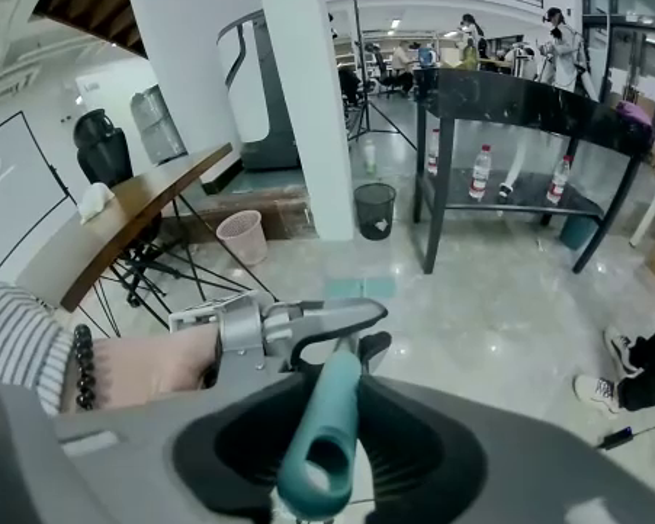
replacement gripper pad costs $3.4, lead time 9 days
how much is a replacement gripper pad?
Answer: $3.4
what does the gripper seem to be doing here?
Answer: holding a teal tube-like handle
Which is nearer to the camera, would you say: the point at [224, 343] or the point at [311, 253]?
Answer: point at [224, 343]
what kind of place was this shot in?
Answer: indoor office or lab space
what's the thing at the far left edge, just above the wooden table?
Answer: a whiteboard
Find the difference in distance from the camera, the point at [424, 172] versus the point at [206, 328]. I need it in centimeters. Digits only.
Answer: 92.3
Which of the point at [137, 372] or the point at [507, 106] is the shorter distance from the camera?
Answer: point at [137, 372]
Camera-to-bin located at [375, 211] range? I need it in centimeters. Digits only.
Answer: 113.6
